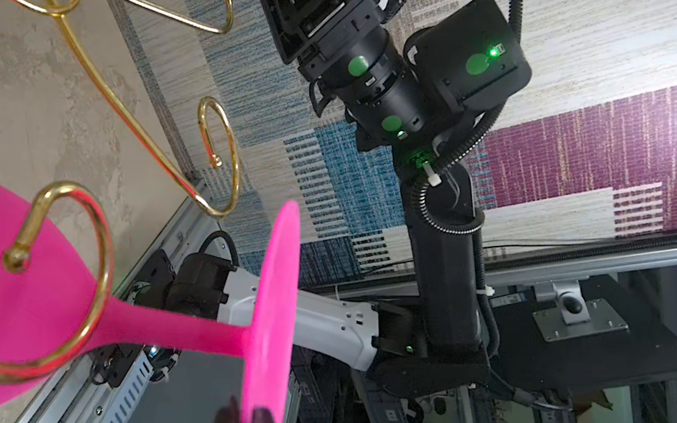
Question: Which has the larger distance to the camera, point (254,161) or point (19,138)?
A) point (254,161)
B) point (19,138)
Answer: A

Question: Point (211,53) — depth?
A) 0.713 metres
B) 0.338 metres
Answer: A

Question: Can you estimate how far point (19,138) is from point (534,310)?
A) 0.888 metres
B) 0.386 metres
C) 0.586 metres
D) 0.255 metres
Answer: A

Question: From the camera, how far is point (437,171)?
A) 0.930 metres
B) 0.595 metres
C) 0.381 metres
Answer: C

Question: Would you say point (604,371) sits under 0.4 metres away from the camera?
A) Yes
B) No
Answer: B

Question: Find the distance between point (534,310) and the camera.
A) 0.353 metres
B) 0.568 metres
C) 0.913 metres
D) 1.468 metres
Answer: C

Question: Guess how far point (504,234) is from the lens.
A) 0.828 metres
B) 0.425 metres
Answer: A

